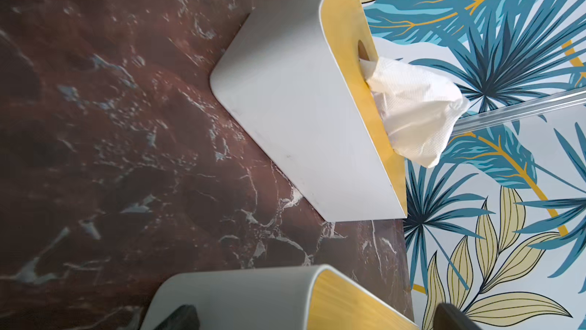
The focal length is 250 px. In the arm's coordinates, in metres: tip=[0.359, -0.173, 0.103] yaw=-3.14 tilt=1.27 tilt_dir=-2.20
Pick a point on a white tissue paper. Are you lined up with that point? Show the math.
White tissue paper: pixel (420, 102)
Going straight down, the gripper lands at: (172, 307)
Gap right in the image ≈ 0.090 m
Gap up in the image ≈ 0.140 m
Image right, in the arm's axes = (cos(yaw), sin(yaw)) = (cos(-3.14), sin(-3.14)) = (-1.000, -0.002)
Image up, in the arm's axes = (-sin(yaw), cos(yaw)) = (0.002, -1.000)
Move = gap right × image right + gap up × image up = 0.090 × (-1.000, -0.002) + 0.140 × (0.002, -1.000) = (-0.090, -0.140) m
Goal = tip + move = (0.359, -0.173) + (-0.090, -0.140) = (0.269, -0.313) m
Length of the move = √((-0.090)² + (-0.140)²) = 0.166 m
Lined up (within 0.02 m)? 0.166 ≥ 0.02, so no
